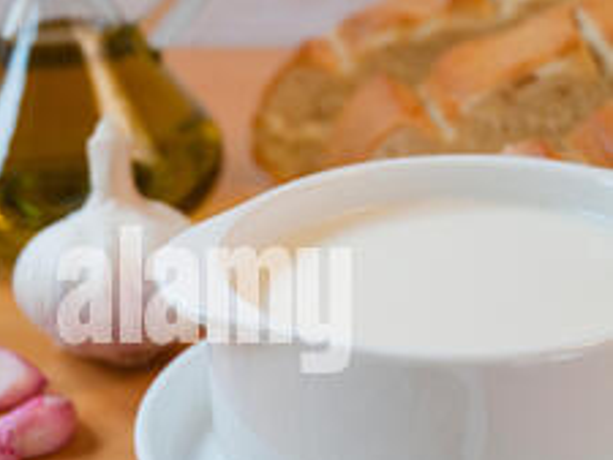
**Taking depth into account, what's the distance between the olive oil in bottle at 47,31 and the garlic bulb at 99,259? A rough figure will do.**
0.08 m

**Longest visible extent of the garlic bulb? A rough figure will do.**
0.06 m

